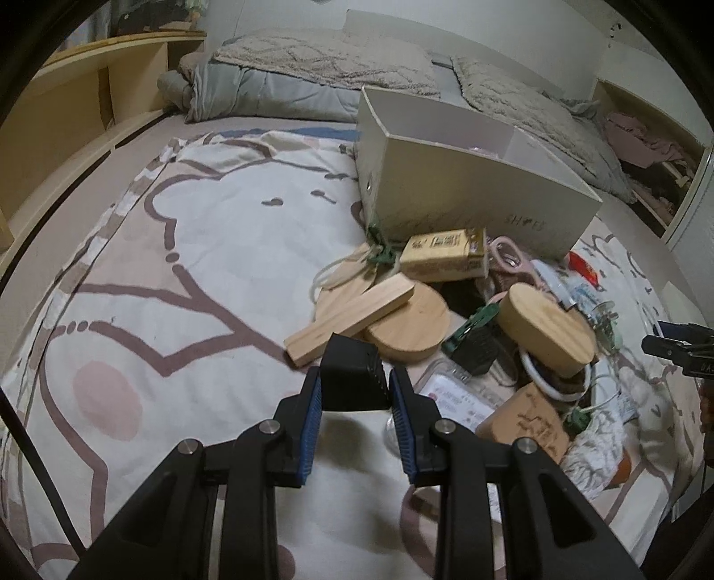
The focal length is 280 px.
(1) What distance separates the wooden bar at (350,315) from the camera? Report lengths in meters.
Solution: ~0.181 meters.
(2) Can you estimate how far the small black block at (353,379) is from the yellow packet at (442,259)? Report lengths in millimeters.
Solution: ~138 millimeters.
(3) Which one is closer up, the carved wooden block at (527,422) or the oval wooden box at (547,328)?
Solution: The carved wooden block.
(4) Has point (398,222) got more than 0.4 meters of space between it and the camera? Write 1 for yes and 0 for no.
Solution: 0
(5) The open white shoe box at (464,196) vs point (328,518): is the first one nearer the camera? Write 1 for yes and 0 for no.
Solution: 0
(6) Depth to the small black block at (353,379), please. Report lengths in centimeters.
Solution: ~11.1 centimeters.
